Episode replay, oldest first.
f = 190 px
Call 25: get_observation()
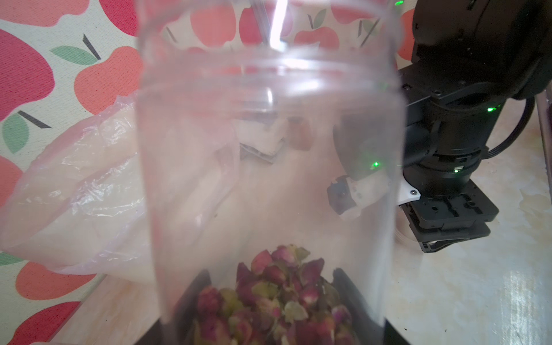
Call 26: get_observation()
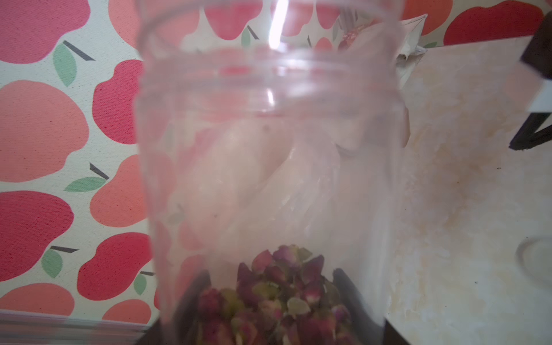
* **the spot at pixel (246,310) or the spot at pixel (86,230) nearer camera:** the spot at pixel (246,310)
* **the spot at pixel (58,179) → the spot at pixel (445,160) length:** 791 mm
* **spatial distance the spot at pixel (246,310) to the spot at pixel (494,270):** 403 mm
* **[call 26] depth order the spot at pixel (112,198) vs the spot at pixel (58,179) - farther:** the spot at pixel (112,198)
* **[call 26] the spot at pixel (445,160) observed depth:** 389 mm
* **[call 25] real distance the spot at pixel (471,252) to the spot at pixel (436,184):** 173 mm
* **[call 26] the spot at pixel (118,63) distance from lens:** 409 mm
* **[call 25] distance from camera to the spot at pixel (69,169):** 280 mm
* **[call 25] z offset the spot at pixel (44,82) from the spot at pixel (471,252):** 117 mm
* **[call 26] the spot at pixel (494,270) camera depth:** 279 mm
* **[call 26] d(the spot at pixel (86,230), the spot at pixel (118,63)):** 359 mm
